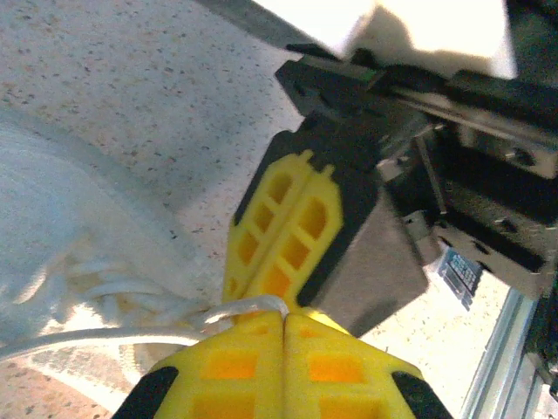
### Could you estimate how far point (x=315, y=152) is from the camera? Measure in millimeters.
Approximately 104mm.

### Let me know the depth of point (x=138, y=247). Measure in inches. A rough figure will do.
Approximately 6in.

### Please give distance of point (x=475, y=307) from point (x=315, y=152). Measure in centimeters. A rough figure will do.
Approximately 30cm.

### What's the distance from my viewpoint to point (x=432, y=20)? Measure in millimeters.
Approximately 76mm.

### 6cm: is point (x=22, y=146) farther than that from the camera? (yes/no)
Yes.

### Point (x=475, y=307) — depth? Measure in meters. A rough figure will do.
Approximately 0.32m.

